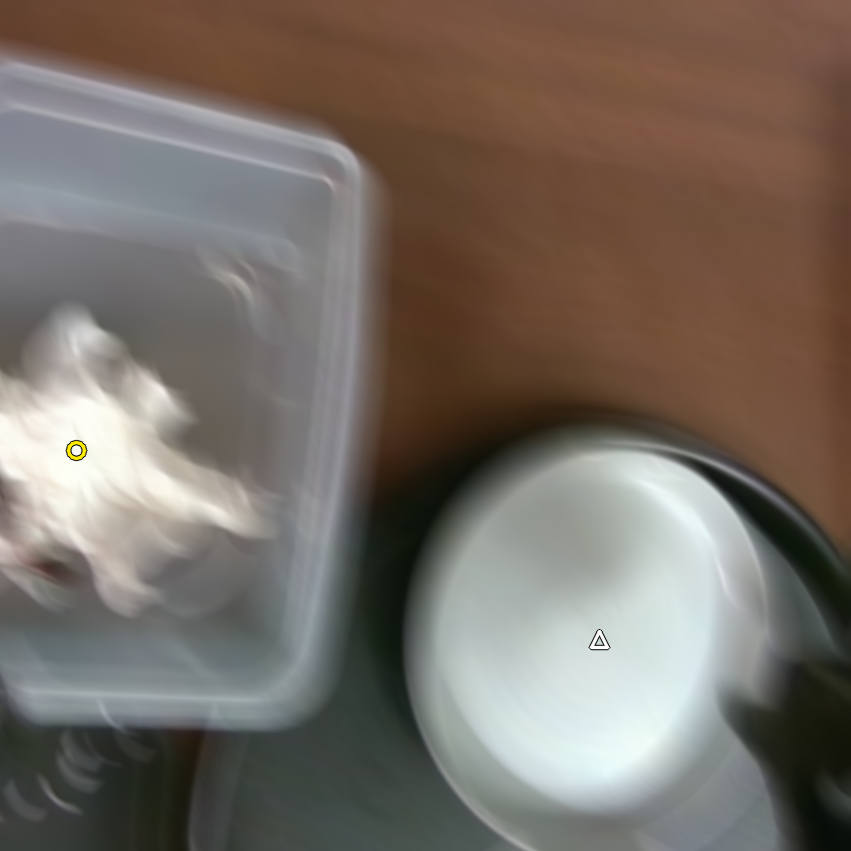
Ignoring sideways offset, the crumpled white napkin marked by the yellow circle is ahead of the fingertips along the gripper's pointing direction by 17.3 cm.
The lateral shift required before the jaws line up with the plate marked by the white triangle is 9.8 cm to the right.
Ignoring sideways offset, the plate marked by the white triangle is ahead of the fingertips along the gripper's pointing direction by 21.6 cm.
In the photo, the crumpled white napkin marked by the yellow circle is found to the left of the gripper.
